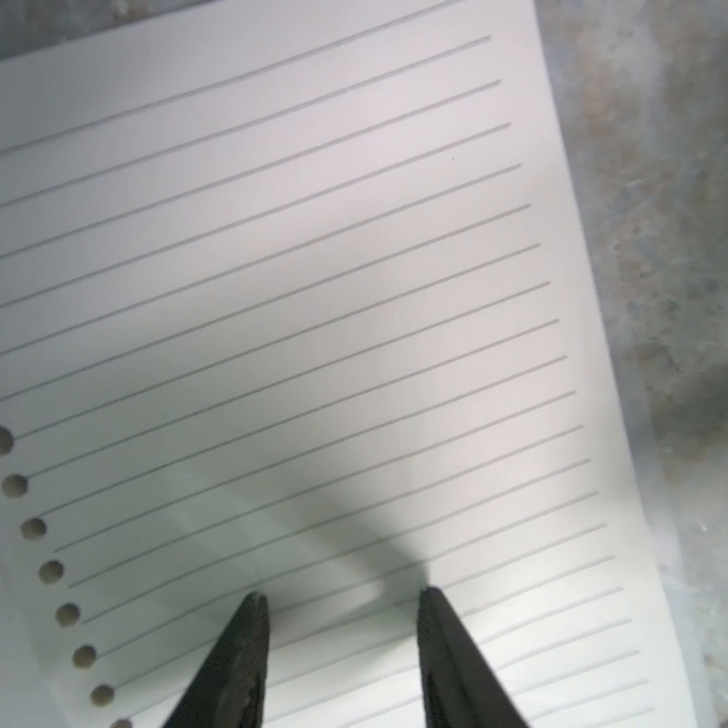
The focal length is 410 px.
Aiming the tool tip at the lined notebook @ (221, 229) without moving forward requires 2.5 cm left and 7.4 cm up.
The forward distance from the fingertips along the tool axis to the lined notebook is 2.4 cm.
